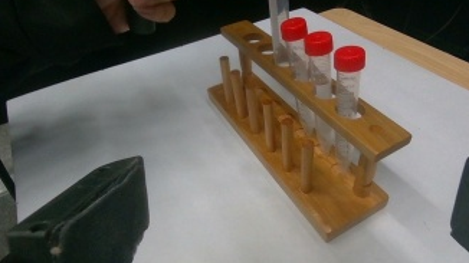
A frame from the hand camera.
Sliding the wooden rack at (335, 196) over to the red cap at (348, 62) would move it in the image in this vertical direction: up.
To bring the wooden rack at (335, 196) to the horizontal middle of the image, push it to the left.
